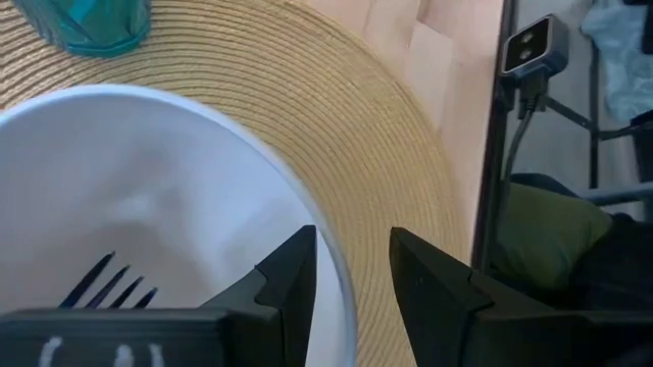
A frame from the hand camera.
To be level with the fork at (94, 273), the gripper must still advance 4 cm.
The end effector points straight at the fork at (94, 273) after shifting 13 cm to the left and 4 cm down.
